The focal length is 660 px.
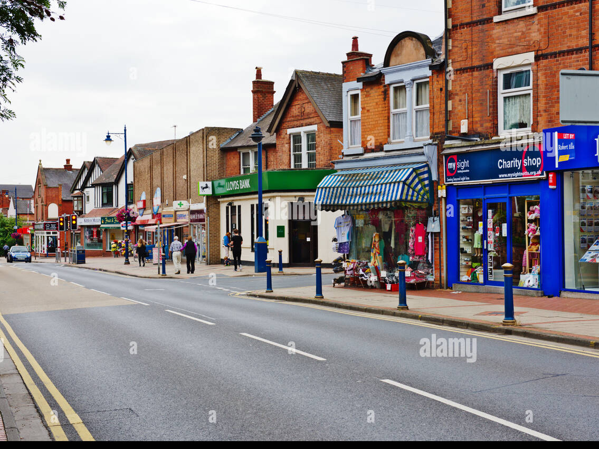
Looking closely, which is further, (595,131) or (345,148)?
(345,148)

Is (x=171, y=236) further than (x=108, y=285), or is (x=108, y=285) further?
(x=171, y=236)

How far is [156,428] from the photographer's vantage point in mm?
6347

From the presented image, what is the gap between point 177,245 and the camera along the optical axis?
34.5 m

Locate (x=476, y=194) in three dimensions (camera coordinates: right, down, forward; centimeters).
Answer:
(517, -86, 1936)

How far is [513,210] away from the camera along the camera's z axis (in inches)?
725

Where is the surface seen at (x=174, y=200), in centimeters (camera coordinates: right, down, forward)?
(-921, -179, 4841)

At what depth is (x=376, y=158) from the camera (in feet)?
76.1

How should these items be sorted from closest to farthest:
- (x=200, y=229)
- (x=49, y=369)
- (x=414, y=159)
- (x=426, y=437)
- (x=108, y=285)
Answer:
(x=426, y=437), (x=49, y=369), (x=414, y=159), (x=108, y=285), (x=200, y=229)

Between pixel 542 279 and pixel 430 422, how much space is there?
12.2 m

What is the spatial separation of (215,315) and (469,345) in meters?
6.66

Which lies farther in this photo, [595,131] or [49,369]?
[595,131]

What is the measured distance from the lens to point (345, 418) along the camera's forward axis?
21.7 ft

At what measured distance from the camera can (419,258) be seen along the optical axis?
21.2 metres

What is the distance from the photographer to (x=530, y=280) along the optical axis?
1795cm

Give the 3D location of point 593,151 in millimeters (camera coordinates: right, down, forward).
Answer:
(7145, -1782, 16127)

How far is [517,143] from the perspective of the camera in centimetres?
1792

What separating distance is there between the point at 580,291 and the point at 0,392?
13935 millimetres

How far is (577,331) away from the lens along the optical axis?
38.6ft

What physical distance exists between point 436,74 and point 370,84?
324cm

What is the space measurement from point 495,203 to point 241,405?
1351cm

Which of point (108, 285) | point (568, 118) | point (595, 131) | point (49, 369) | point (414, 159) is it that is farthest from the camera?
point (108, 285)

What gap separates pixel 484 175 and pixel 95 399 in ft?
45.9
